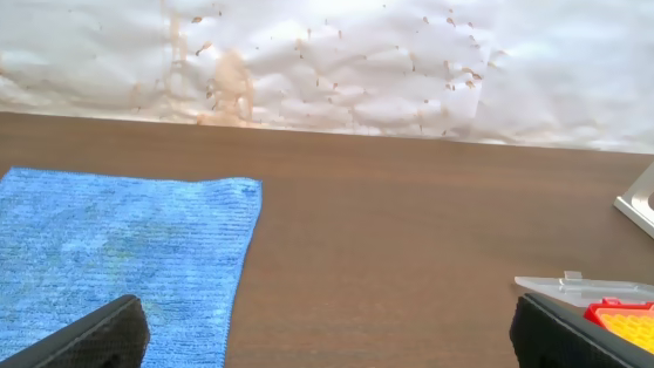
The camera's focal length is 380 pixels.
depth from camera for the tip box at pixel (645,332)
24.8 cm
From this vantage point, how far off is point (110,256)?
33.9 cm
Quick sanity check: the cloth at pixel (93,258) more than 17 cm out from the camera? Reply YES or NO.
YES
